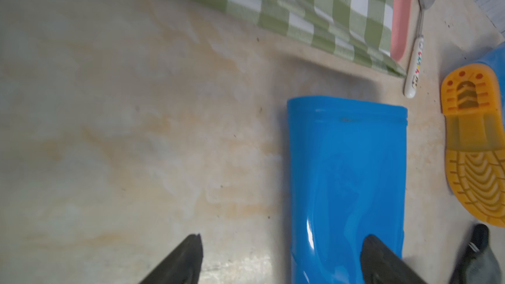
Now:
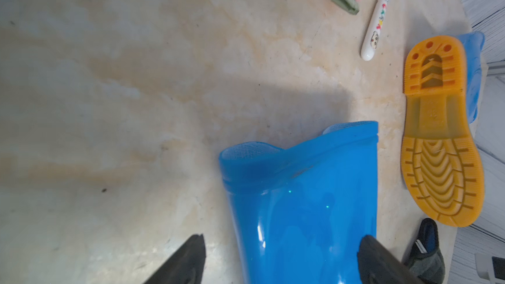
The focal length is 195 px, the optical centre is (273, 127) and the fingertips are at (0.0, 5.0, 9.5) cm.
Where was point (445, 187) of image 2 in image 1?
[491, 193]
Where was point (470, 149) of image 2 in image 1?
out of view
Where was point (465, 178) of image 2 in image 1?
out of view
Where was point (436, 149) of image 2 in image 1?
[478, 160]
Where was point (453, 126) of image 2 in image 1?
[492, 140]
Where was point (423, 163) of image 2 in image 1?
[468, 173]
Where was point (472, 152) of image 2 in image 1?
out of view
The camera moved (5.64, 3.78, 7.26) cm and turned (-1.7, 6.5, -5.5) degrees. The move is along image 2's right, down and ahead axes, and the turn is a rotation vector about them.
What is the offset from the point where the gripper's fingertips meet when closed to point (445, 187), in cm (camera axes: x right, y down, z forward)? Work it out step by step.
Same point in image 1: (491, 193)
Lens distortion: small, but non-square pixels can throw off triangulation
Depth: about 24.9 cm
Right of the camera: about 22.0 cm
Down from the camera: about 7.2 cm
Offset = (right, down, depth) - fingertips = (22.0, 7.2, 24.9) - (0.0, 5.0, 9.5) = (22.0, 2.2, 15.4) cm
Between the fingers? no
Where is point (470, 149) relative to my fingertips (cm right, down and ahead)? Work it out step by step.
Same point in image 1: out of view, so can't triangulate
Depth: about 22.8 cm
Right of the camera: about 23.0 cm
Down from the camera: about 2.4 cm
Offset = (right, down, depth) - fingertips = (23.0, 2.4, 22.8) - (0.0, 5.0, 9.5) = (23.0, -2.6, 13.3) cm
Between the fingers? no
